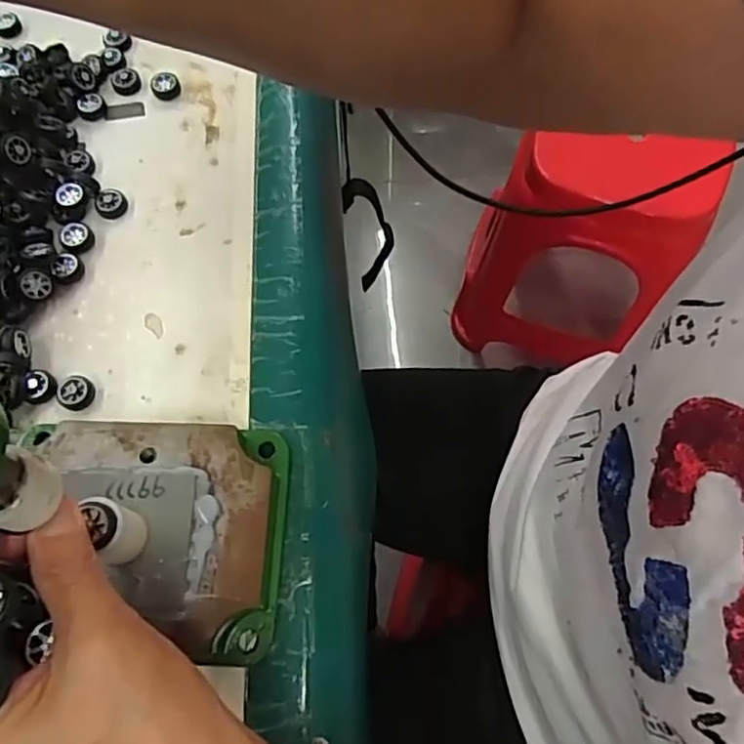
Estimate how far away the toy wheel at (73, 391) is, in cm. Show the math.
Endpoints: (56, 394), (95, 394)
Real size ~ 2.2 cm
Size in pixels = 95 - 56 = 39 px
Focal length ~ 630 px
Depth = focal length * real size / size in pixels = 630 * 2.2 / 39 = 35.5 cm
